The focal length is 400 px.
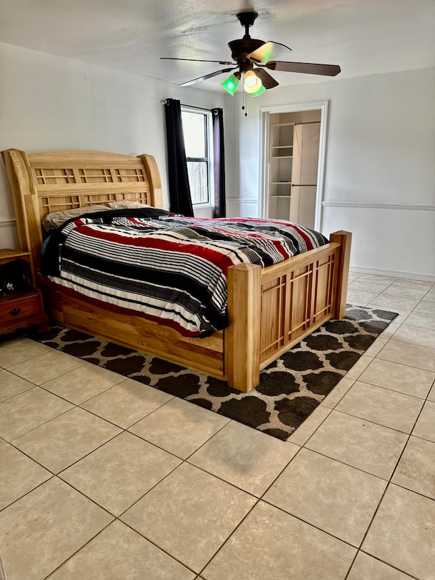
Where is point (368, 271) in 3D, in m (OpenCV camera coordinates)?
(2.07, -0.25, 5.56)

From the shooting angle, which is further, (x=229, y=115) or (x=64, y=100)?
(x=229, y=115)

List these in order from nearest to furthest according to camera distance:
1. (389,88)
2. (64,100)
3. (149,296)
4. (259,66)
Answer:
1. (149,296)
2. (259,66)
3. (64,100)
4. (389,88)

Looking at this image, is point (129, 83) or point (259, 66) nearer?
point (259, 66)

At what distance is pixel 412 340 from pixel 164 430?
2228 millimetres

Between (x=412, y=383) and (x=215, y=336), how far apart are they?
133 cm

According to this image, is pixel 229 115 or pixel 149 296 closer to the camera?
pixel 149 296

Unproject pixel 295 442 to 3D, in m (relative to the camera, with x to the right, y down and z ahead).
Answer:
(0.40, 0.79, 2.08)

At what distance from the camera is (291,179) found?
689 cm

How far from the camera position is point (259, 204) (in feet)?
20.7

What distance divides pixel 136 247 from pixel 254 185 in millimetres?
3749

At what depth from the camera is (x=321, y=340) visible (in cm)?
330

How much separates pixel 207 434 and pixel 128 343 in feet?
4.17

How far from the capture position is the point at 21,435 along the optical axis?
2.18 metres

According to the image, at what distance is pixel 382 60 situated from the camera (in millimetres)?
4320

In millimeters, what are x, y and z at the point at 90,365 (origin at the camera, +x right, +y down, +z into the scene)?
(-934, 553, 2959)

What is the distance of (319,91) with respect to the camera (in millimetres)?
5387

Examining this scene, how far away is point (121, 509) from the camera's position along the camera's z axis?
5.52ft

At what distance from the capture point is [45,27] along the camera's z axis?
316cm

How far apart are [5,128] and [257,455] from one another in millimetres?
3488

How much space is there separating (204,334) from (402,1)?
2.61 m

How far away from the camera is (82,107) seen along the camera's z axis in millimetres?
4227

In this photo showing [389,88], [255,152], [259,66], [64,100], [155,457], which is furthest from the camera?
[255,152]
